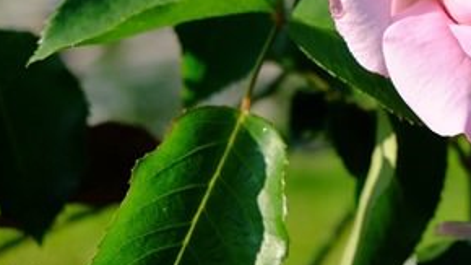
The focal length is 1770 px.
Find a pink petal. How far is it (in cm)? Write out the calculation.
Location: (434, 69)
Edge pixels: (405, 12), (463, 129)
Apparent size = sqrt((463 - 405)^2 + (129 - 12)^2) = 131 px
Real size: about 2.9 cm
Depth = focal length * real size / apparent size = 1770 * 2.9 / 131 = 39.2 cm
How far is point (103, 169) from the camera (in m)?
0.53
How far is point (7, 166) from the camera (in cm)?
49.2
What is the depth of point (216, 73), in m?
0.48
